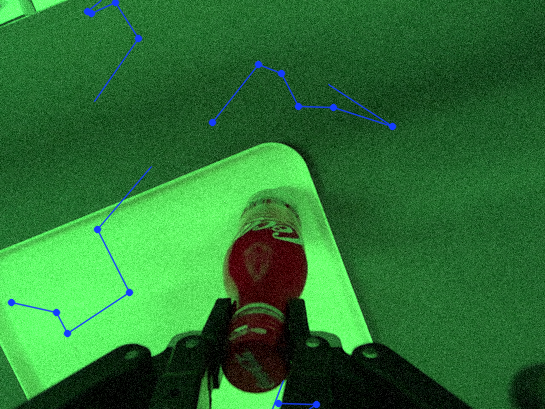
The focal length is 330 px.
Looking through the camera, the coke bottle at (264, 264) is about 0.165m away.
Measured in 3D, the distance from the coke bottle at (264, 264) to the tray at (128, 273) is 0.225m.
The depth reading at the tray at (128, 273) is 0.333m.
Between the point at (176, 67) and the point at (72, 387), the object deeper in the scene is the point at (176, 67).
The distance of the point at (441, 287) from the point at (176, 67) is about 0.323m.
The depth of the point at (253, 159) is 0.305m.
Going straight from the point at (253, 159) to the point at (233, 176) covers 0.025m.
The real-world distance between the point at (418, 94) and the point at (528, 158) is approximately 0.114m.
